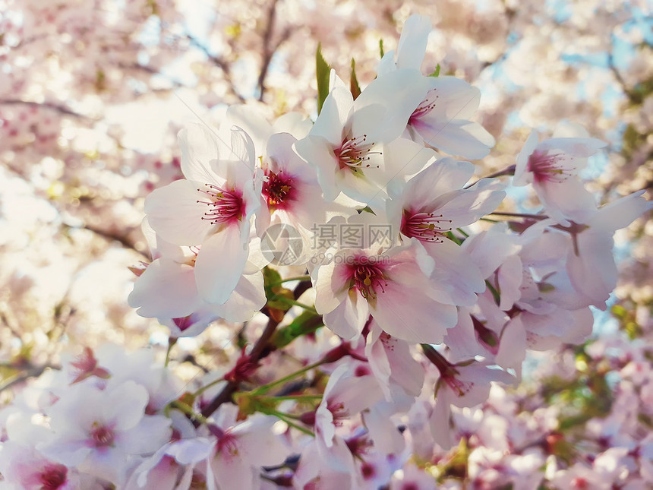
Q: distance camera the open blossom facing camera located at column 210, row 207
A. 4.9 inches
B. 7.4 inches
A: A
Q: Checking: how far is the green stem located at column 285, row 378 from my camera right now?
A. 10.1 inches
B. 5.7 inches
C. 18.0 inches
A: B
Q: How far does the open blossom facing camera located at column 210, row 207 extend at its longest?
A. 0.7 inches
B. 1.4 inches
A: B
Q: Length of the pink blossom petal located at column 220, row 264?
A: 0.6 inches
